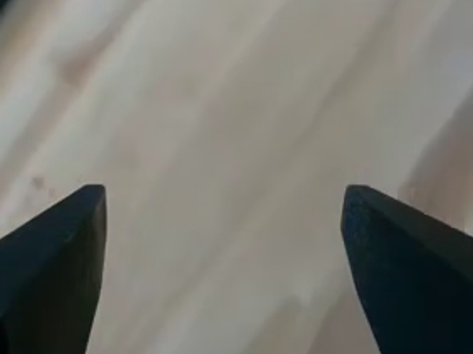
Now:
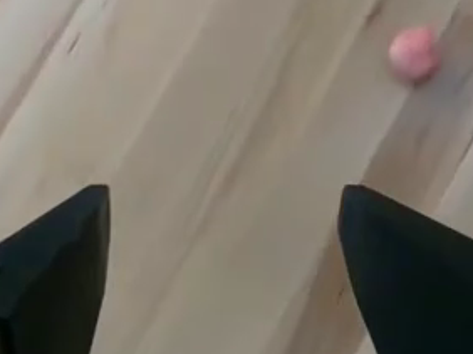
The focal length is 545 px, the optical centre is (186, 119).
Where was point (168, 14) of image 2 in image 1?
out of view
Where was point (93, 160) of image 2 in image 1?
[199, 75]
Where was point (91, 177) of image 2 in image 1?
[194, 92]
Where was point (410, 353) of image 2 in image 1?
on the gripper
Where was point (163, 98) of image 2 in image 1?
[272, 19]
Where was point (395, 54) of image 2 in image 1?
out of view
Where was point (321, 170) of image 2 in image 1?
[420, 99]
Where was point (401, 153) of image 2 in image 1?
out of view
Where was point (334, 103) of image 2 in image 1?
[440, 37]
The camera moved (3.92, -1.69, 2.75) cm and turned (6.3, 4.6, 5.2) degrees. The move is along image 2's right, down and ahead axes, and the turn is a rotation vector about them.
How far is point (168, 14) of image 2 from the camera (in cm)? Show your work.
Same point in image 1: out of view, so can't triangulate
Depth by eye ≈ 37.2 cm
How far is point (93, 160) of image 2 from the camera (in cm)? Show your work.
Same point in image 1: (199, 75)
Lens distortion: small
With the camera's turn undone = (199, 75) rotated by (-6.3, -4.6, -5.2) degrees = (154, 136)
Parallax in x = 154 - 93 = 61 px
Pixels from centre = 154 - 186 = -32 px
Depth = (focal length * move right - pixels from centre * move ahead) / parallax = (545 * 3.92 - (-32) * 2.75) / 61 = (2136.4 - (-88)) / 61 = 2224.4 / 61 = 36.5 cm
